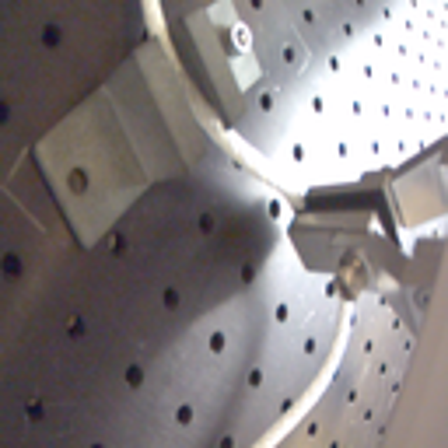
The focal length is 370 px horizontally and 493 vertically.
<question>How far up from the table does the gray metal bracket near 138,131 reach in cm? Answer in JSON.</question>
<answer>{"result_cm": 2.9}</answer>
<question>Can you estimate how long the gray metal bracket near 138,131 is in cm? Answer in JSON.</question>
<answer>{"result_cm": 4.4}</answer>
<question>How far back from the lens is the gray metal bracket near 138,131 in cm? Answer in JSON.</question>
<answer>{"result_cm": 10.8}</answer>
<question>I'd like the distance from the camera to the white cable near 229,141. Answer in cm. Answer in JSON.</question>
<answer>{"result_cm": 12.5}</answer>
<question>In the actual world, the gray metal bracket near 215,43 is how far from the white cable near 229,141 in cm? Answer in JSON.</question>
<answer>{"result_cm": 2.8}</answer>
